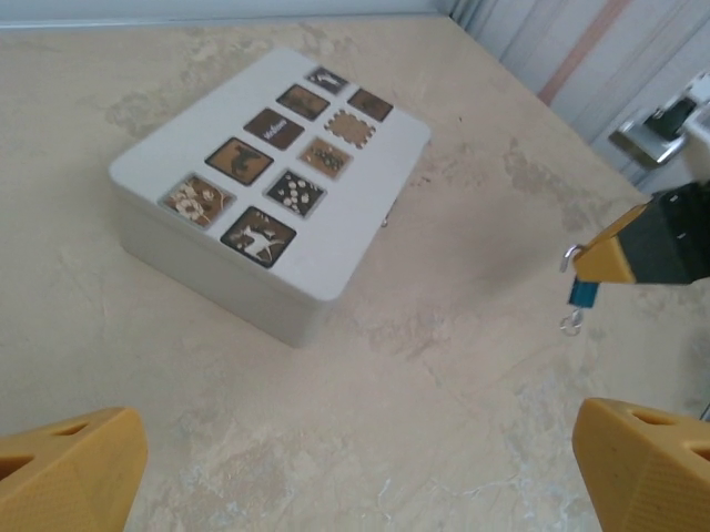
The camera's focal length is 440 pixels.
nearest pick (the padlock near 582,293, the point at 521,92): The padlock near 582,293
the point at 143,44 distance to camera: 49 cm
depth reading for the point at 321,484: 30 cm
the point at 18,265 depth from viewpoint: 31 cm
the point at 117,191 / the padlock near 582,293 distance: 34 cm
distance from camera to the point at 117,191: 29 cm
the point at 288,85 camera range: 39 cm
the point at 262,394 camera depth: 32 cm
